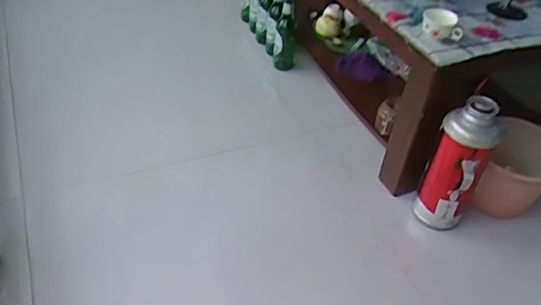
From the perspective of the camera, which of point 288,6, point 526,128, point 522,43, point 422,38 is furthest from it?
point 288,6

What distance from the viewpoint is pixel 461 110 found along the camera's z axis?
114.5 cm

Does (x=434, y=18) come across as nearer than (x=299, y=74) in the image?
Yes

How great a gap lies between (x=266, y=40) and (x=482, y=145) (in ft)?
3.068

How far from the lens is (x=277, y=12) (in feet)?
5.792

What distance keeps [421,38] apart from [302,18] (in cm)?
102.3

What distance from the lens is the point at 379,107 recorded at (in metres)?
1.369

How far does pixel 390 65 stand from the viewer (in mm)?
1655

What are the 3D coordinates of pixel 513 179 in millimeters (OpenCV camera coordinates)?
(604, 67, 1270)

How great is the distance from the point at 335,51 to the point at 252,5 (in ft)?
1.250

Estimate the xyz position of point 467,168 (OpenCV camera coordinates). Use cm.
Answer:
(44.7, 3.7, 115.8)

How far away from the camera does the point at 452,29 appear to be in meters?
1.169

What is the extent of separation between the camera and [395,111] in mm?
1364

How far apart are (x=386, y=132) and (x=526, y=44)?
40.8cm

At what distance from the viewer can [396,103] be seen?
1.347m

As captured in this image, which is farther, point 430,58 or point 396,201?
point 396,201

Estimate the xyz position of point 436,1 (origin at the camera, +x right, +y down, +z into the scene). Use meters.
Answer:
(0.459, -0.419, 1.416)

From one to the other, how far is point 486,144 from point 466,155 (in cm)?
6.8

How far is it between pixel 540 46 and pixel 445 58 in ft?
1.262

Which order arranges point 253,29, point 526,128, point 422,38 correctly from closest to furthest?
point 422,38, point 526,128, point 253,29

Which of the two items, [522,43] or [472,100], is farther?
[522,43]

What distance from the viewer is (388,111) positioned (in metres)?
1.367

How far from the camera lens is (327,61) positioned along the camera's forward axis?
5.739ft
